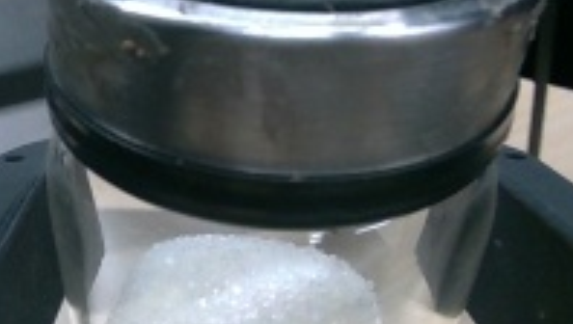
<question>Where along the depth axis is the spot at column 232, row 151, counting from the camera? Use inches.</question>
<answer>2.3 inches, roughly.</answer>
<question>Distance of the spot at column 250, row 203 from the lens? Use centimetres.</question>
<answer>Looks like 6.0 centimetres.</answer>
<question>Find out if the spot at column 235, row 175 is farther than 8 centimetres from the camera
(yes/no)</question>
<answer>No</answer>
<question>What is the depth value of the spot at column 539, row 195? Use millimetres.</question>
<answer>Maybe 86 millimetres.</answer>
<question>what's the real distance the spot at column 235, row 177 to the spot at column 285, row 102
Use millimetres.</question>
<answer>That's roughly 9 millimetres.</answer>
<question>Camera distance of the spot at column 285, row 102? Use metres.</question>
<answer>About 0.055 metres from the camera.</answer>
